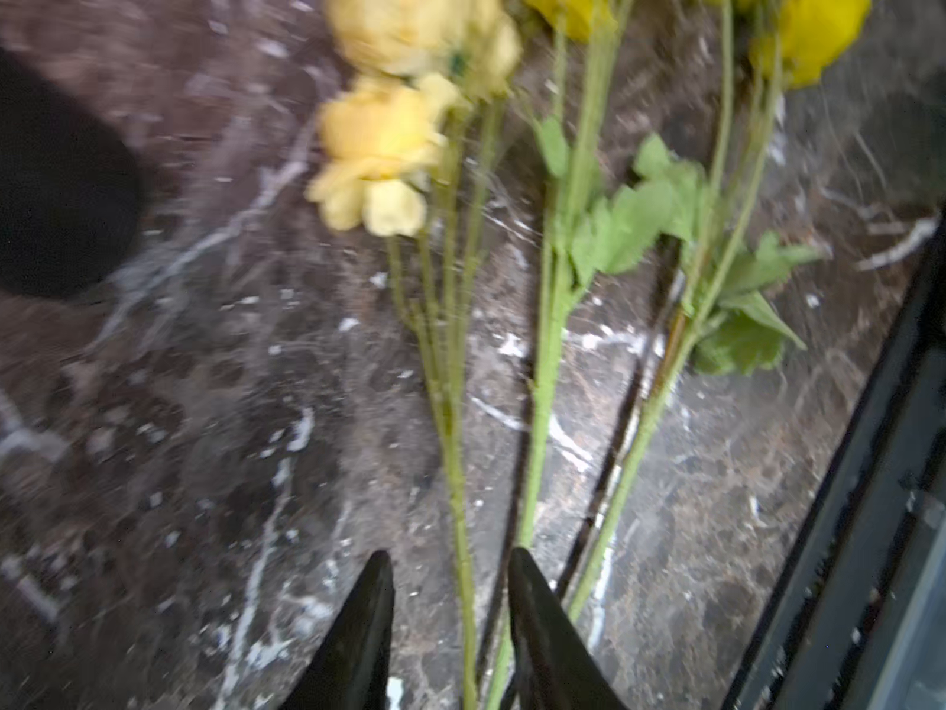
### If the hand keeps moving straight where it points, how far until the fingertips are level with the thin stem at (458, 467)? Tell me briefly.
Around 94 millimetres to go.

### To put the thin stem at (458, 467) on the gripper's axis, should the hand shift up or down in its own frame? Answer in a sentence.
Move the gripper down.

